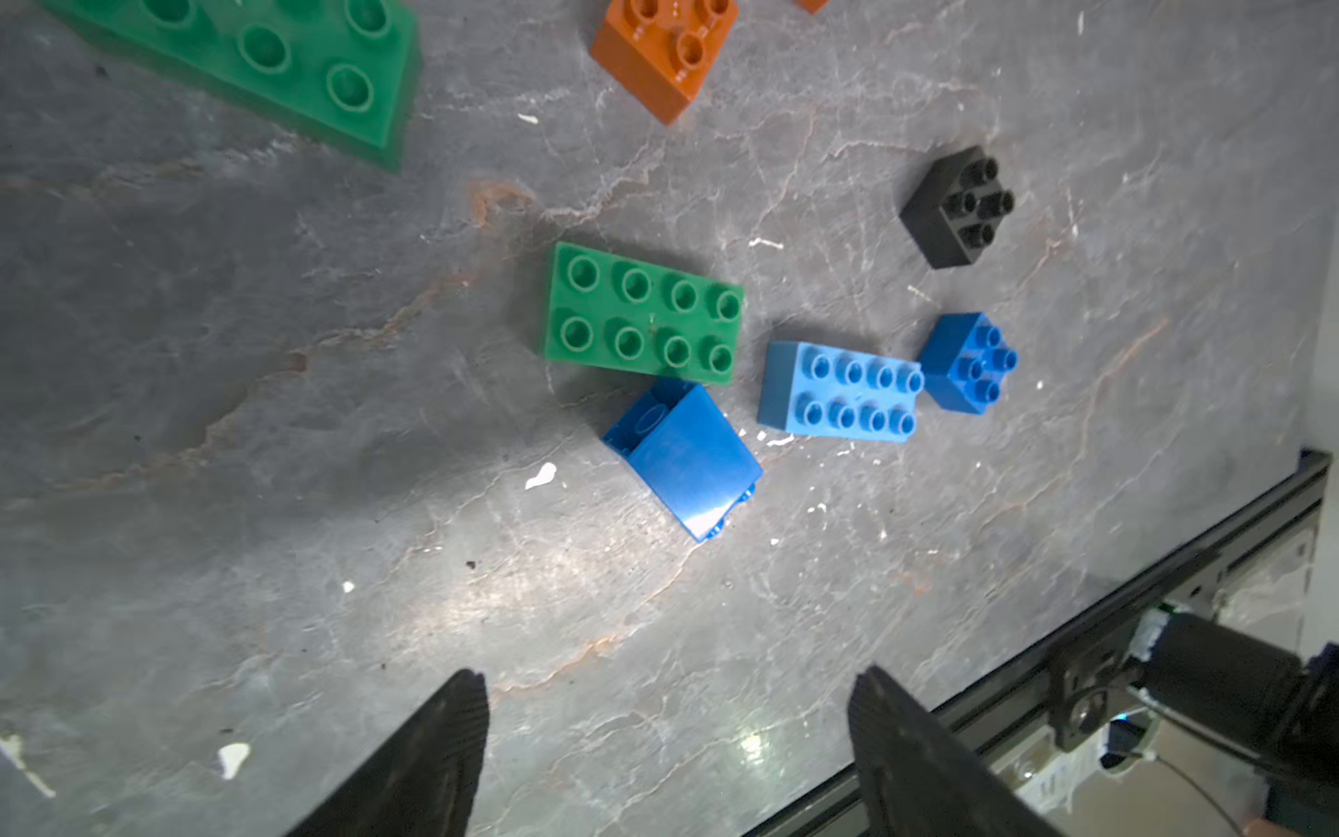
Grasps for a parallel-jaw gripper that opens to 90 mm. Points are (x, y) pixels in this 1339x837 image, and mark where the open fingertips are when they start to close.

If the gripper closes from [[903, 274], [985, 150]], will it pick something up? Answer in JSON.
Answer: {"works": true}

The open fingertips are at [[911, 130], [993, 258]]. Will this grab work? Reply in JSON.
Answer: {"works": true}

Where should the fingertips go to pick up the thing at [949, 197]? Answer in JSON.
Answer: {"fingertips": [[890, 279], [999, 154]]}

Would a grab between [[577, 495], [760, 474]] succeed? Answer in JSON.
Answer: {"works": true}

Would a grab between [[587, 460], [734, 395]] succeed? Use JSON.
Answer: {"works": true}

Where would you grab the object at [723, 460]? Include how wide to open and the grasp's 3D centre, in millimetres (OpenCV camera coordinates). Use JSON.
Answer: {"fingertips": [[566, 419], [746, 364]], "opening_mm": 69, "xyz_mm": [0, -11, 164]}

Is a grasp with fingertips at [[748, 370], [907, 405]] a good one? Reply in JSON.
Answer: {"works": true}

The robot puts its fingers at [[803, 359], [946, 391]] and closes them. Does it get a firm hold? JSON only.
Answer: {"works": false, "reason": "finger_hits_object"}

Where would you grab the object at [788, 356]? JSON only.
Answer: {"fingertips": [[824, 459], [845, 322]]}

